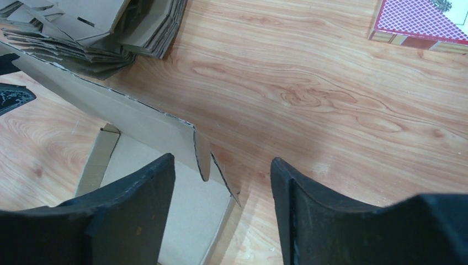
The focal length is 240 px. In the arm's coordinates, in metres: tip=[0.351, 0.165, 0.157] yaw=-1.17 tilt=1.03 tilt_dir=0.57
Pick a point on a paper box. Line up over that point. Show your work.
Paper box: at (197, 203)
Going straight down, the gripper lands at: (260, 160)
Error right in the image: about -0.083 m
Error up in the image: about -0.054 m
Image right, in the arm's axes = (cos(yaw), sin(yaw)) = (cos(-1.17), sin(-1.17)) = (0.390, -0.921)
Image up, in the arm's axes = (-sin(yaw), cos(yaw)) = (0.921, 0.390)
Move = error right * image right + error up * image up = -0.083 * (0.390, -0.921) + (-0.054) * (0.921, 0.390) = (-0.082, 0.055) m
Goal = tip + move = (0.351, 0.165) + (-0.082, 0.055) = (0.269, 0.220) m
Distance to move = sqrt((-0.082)^2 + 0.055^2) = 0.099 m
Lined up before moving (within 0.02 m)? 0.099 >= 0.02, so no
